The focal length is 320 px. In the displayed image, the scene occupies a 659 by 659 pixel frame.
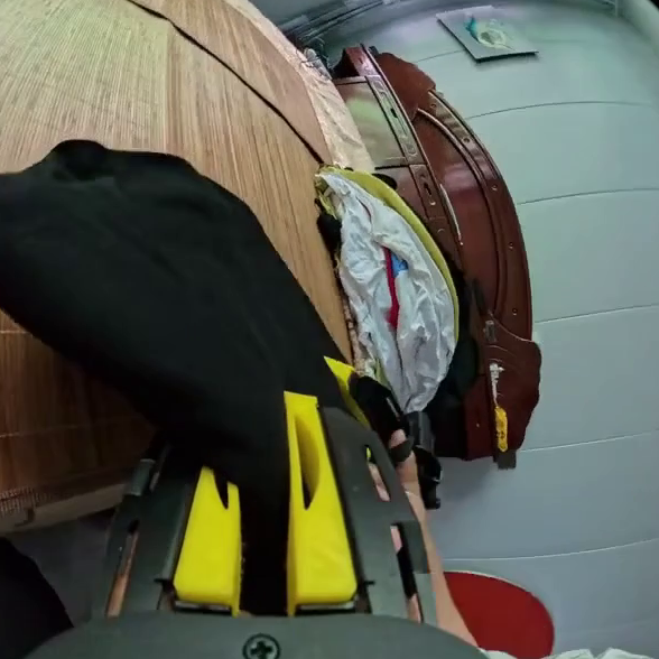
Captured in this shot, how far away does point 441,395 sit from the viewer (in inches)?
39.48

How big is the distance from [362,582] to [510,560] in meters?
2.145

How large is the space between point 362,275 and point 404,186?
1.028 m

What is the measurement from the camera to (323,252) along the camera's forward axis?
83.3 centimetres

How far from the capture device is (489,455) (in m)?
1.397

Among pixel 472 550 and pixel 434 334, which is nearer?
pixel 434 334

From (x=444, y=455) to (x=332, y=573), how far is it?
5.272 feet

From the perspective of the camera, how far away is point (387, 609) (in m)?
0.049

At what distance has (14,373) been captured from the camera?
0.499 feet

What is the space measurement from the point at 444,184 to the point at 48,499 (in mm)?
1918

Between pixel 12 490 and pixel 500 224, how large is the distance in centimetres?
195.4

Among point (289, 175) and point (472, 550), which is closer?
point (289, 175)

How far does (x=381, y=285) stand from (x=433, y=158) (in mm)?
1252

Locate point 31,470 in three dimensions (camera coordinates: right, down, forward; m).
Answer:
(-0.209, 0.090, 0.141)

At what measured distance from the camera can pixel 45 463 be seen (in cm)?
15.3

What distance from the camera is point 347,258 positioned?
83.3 cm

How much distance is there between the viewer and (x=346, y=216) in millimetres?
864

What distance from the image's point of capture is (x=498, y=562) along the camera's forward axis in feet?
4.704

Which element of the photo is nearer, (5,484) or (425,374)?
(5,484)

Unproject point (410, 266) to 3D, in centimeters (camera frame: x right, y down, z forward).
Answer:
(22.0, -17.3, 86.0)

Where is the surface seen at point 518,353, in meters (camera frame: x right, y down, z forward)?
(0.962, 0.074, 1.495)

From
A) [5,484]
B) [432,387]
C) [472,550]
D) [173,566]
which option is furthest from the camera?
[472,550]

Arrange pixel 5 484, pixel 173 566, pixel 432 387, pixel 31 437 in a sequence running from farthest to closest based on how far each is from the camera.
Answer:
pixel 432 387 → pixel 31 437 → pixel 5 484 → pixel 173 566
